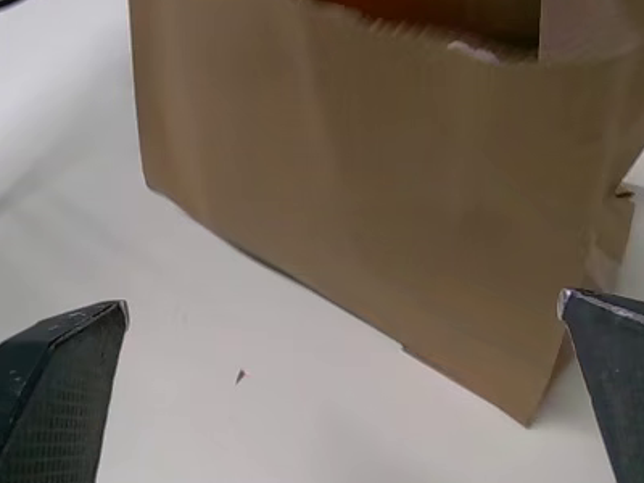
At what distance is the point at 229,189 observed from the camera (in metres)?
0.272

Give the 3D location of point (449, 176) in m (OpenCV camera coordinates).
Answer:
(0.035, -0.018, 0.176)

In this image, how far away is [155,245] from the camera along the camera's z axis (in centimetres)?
31.6

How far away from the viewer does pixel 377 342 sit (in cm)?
25.0

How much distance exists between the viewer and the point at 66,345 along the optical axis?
2.99 inches

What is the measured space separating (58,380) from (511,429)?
0.177 metres

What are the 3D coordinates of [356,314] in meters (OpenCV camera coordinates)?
(0.014, 0.030, 0.257)

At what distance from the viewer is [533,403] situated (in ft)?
0.682

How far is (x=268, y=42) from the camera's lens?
20.1cm

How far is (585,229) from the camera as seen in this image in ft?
0.522

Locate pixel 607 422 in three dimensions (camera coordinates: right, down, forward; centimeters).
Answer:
(4.0, 2.6, 9.1)

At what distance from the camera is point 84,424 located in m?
0.080

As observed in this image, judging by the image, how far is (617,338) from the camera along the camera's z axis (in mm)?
89

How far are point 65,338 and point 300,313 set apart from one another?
19.3cm
